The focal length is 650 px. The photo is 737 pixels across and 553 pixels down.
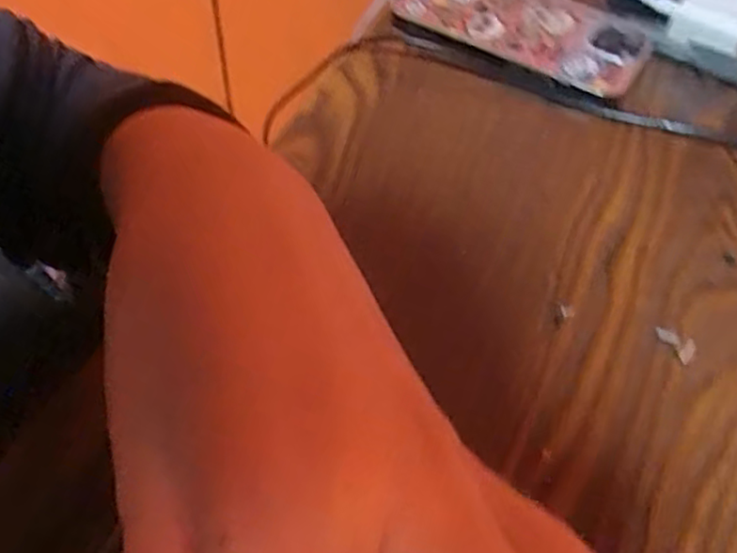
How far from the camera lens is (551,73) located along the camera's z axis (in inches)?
14.37

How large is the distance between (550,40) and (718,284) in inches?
7.29

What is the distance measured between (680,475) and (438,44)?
267 millimetres

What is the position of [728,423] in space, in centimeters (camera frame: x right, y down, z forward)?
(13.3, 5.4, 22.8)

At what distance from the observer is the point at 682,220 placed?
0.977 feet

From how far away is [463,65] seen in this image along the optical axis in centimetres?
37.5

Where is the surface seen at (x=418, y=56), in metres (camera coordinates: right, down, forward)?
(0.030, -0.121, 0.378)

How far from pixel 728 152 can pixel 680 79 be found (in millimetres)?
60

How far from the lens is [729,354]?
9.67 inches

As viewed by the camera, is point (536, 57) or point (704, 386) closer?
point (704, 386)

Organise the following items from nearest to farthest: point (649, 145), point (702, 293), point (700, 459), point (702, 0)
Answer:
point (700, 459), point (702, 293), point (649, 145), point (702, 0)

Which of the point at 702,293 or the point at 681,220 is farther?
the point at 681,220

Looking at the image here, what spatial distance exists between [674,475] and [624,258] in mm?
101

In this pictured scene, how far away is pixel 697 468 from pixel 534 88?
0.225m

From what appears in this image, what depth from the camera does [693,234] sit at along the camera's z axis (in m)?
0.291

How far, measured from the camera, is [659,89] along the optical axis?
0.352 meters

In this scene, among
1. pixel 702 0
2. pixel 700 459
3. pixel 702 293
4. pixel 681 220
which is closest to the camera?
pixel 700 459

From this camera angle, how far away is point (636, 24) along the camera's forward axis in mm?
390

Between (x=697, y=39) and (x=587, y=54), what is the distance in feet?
0.204

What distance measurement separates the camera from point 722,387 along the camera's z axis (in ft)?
0.777

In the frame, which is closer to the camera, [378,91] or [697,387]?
[697,387]

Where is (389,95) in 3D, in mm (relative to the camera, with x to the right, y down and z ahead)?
(13, -99, 373)

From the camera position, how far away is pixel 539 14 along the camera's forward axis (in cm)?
40.2
